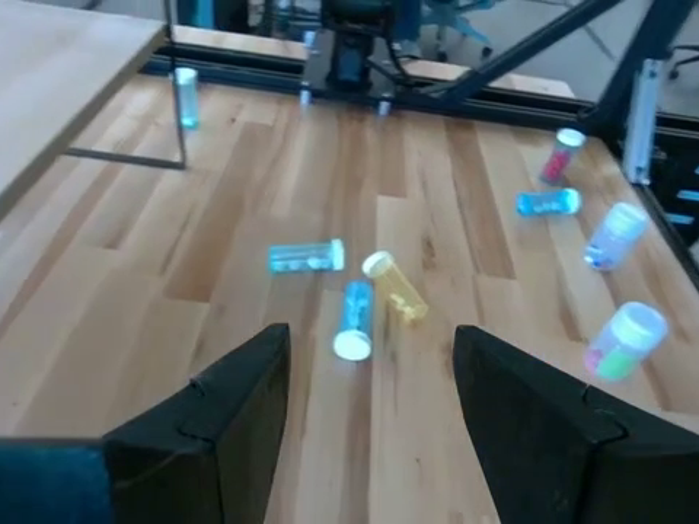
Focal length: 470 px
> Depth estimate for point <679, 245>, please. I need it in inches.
20.1
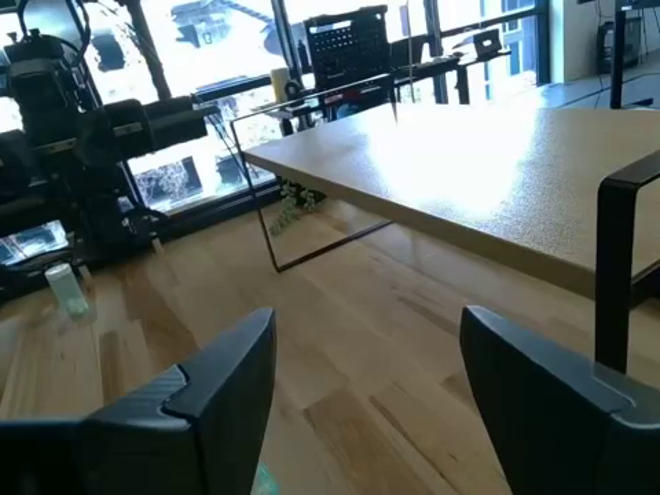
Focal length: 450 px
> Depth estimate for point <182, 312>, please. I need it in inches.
19.4
